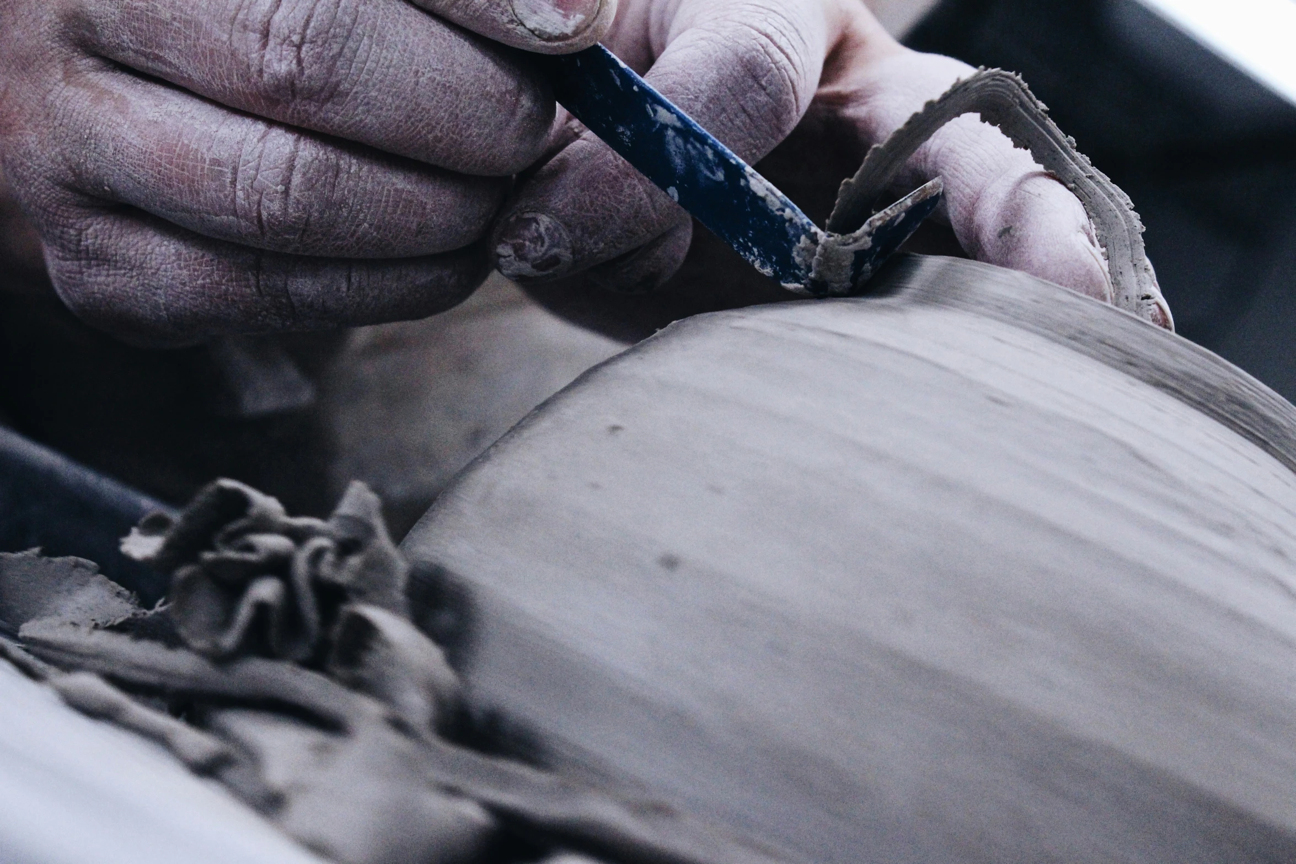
direct distance the blue carving tool at (x=731, y=182)–the point at (x=1237, y=626): 9.7 cm.
the blue carving tool at (x=731, y=182) range from camera: 19.9 cm.
the point at (x=1237, y=626) depth: 15.3 cm.
the point at (x=34, y=152) vs the point at (x=999, y=639) closest: The point at (x=999, y=639).
the point at (x=999, y=639) distance from the point at (x=195, y=284): 17.1 cm.
camera range to the point at (x=195, y=284): 24.7 cm.
